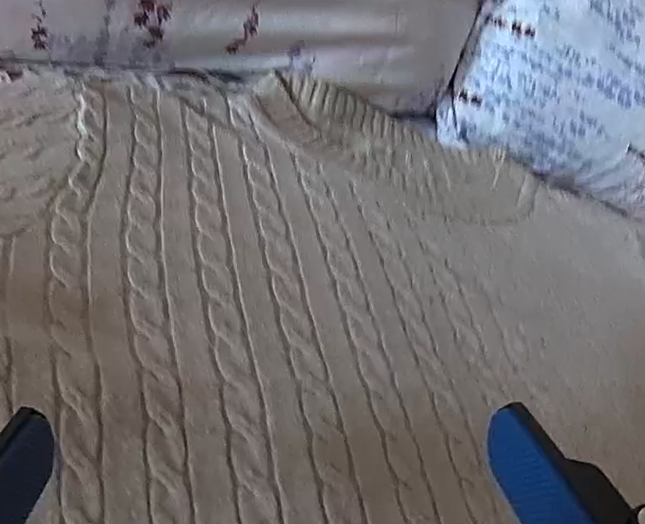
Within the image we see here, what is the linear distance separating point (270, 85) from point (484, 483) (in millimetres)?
249

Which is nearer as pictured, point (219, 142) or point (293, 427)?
point (293, 427)

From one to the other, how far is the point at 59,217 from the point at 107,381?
0.080 meters

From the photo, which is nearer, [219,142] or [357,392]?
[357,392]

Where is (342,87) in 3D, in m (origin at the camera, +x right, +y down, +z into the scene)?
(0.014, -0.112, 0.326)

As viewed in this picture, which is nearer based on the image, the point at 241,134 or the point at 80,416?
the point at 80,416

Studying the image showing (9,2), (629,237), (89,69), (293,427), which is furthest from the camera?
(629,237)

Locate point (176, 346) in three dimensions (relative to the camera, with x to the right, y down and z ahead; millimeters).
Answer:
(-49, 29, 171)

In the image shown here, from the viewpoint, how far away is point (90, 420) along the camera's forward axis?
0.136 m

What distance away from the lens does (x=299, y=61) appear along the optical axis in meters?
0.306

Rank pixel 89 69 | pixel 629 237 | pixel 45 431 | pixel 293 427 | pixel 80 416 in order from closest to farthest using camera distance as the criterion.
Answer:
pixel 45 431
pixel 80 416
pixel 293 427
pixel 89 69
pixel 629 237

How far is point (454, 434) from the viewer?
0.187m

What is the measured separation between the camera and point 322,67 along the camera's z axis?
1.026 feet

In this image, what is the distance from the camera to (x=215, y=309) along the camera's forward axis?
0.188 meters

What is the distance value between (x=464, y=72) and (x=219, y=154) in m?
0.211

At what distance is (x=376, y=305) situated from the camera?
22.1 centimetres

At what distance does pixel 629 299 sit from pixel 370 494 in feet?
0.850

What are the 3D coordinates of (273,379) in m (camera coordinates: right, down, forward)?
(-0.016, 0.040, 0.176)

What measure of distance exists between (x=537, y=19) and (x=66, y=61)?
32.0 cm

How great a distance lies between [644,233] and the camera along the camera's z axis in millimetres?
433

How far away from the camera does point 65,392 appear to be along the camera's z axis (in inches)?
5.35

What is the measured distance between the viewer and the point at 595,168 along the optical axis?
15.03 inches

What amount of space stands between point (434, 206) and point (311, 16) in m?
0.132
